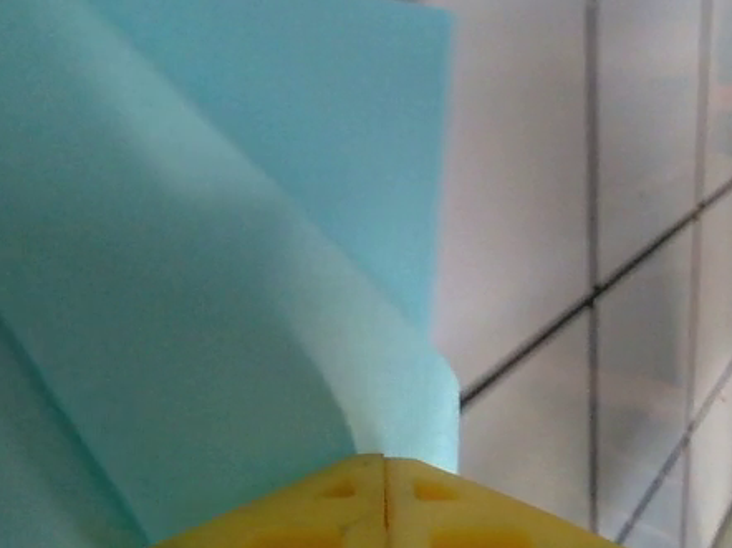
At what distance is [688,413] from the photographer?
0.282 meters

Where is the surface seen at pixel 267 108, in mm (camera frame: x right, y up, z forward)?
(-13, 23, 89)

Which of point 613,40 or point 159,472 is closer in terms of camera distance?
point 159,472

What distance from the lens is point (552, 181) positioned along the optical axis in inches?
6.15

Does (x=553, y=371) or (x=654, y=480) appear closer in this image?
(x=553, y=371)

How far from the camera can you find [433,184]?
0.394 feet

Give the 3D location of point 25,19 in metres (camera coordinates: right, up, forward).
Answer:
(-0.034, 0.026, 0.065)

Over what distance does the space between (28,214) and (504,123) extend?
0.097 meters

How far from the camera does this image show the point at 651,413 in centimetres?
24.2

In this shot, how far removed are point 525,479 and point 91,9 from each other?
14.6cm

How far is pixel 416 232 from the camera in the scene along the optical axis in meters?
0.118

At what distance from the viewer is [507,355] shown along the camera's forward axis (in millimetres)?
151

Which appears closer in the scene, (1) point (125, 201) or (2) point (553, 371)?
(1) point (125, 201)

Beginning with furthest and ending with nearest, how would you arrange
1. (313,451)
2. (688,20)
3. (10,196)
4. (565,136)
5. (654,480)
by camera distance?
1. (654,480)
2. (688,20)
3. (565,136)
4. (313,451)
5. (10,196)

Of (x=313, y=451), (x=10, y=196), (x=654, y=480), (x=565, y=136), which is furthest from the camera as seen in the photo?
(x=654, y=480)

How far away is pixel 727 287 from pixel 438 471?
0.277m

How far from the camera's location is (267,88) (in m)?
0.088

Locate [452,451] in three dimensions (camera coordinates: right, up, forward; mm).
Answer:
(18, -37, 136)

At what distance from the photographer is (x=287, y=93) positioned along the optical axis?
9.1 cm

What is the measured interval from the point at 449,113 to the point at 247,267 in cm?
5.4

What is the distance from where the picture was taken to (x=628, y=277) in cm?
20.4

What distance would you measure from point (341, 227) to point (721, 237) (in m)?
0.246
